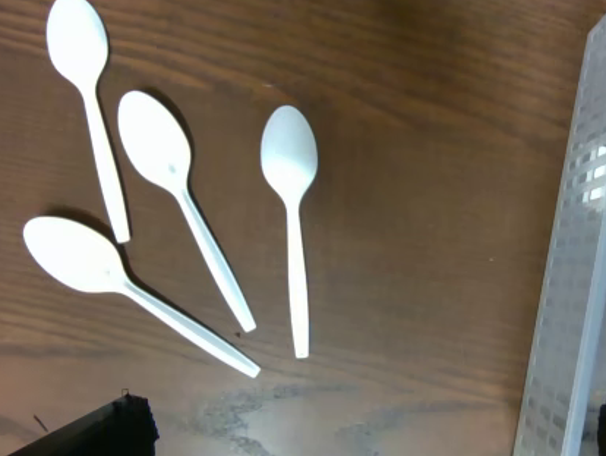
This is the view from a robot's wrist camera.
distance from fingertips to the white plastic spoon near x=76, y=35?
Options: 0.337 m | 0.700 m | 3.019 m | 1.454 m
0.337 m
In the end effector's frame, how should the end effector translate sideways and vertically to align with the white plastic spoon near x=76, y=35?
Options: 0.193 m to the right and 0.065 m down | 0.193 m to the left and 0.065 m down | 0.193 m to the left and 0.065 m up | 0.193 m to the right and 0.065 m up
0.193 m to the left and 0.065 m up
